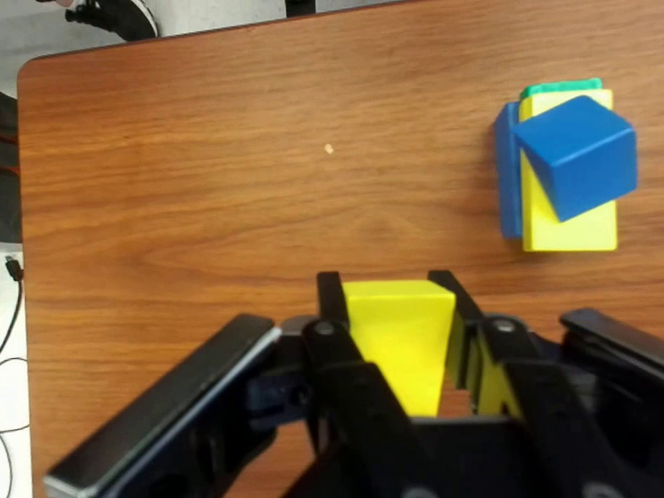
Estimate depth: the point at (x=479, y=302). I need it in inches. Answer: About 10.7 in from the camera.
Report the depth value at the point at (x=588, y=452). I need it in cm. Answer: Close to 8.0 cm.
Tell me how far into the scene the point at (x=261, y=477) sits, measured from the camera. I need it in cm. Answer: Roughly 10.3 cm from the viewpoint.
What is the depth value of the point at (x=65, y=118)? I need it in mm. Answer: I'd estimate 301 mm.
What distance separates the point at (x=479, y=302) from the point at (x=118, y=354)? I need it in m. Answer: About 0.209 m.
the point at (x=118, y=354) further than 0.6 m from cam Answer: No
